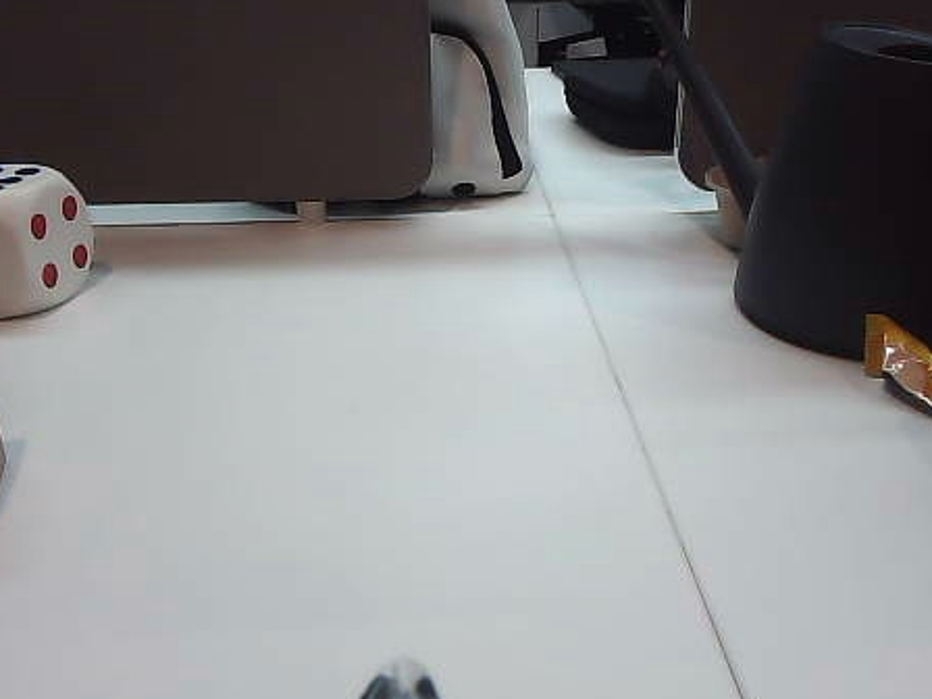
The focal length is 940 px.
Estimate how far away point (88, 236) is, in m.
0.648
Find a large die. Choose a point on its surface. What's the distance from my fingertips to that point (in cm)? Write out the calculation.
Where the fingertips would meet: pixel (402, 679), depth ≈ 9.6 cm
Large die: pixel (1, 246), depth ≈ 58.2 cm
Forward = object depth - fingertip depth = 58.2 - 9.6 = 48.6 cm
Right of the fingertips ≈ -29.1 cm
Down from the fingertips ≈ -7.7 cm
Straight-line distance = sqrt(forward^2 + right^2 + down^2) = sqrt(48.6^2 + (-29.1)^2 + (-7.7)^2) = 57.2 cm
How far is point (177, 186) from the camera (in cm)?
76.2
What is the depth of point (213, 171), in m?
0.759
